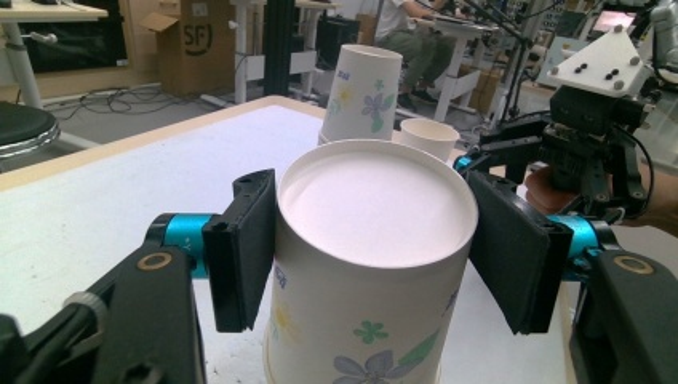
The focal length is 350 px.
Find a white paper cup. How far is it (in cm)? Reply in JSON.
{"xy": [427, 135], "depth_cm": 43.8}
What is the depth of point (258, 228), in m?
0.081
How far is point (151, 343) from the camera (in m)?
0.049
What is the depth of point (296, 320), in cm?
8.7
